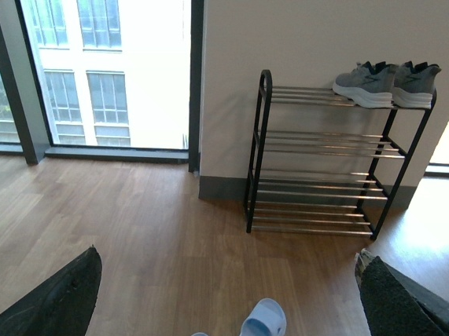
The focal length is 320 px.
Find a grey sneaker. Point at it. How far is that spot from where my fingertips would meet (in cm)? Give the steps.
Where the fingertips would meet: at (224, 258), depth ≈ 10.2 cm
Grey sneaker: at (367, 85), depth ≈ 81.9 cm
Forward = object depth − fingertip depth = 81.9 − 10.2 = 71.7 cm
Right of the fingertips ≈ 43.9 cm
Down from the fingertips ≈ -30.2 cm
Straight-line distance = √(forward² + right² + down²) = √(71.7² + 43.9² + (-30.2)²) = 89.3 cm
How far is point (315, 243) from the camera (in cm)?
104.9
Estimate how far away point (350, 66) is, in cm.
96.0
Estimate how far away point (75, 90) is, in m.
1.609
